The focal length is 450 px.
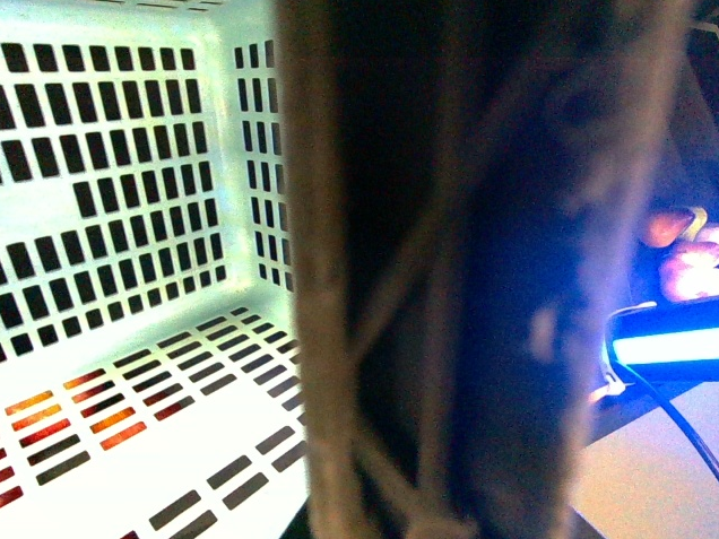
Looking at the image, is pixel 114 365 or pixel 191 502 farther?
pixel 114 365

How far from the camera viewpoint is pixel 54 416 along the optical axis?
0.797 feet

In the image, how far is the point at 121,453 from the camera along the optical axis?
0.734 ft

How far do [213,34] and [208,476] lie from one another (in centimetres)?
24.6

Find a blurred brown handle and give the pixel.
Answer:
[374, 294]

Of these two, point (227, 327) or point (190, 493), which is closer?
point (190, 493)

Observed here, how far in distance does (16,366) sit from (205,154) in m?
0.175

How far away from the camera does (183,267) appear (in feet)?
1.019

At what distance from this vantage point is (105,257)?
27.9cm

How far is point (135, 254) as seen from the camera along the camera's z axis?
0.289 meters

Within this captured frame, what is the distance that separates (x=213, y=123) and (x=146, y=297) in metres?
0.127

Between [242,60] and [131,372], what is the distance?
0.656 ft

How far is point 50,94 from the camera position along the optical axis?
232 millimetres

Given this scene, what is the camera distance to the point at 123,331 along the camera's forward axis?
0.951 ft

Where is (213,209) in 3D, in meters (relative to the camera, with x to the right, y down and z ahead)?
(-0.103, -0.042, 0.318)

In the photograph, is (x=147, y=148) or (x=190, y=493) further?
(x=147, y=148)

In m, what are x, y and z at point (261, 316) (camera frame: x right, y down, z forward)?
(-0.068, 0.033, 0.314)

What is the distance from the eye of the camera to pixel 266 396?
0.833 ft
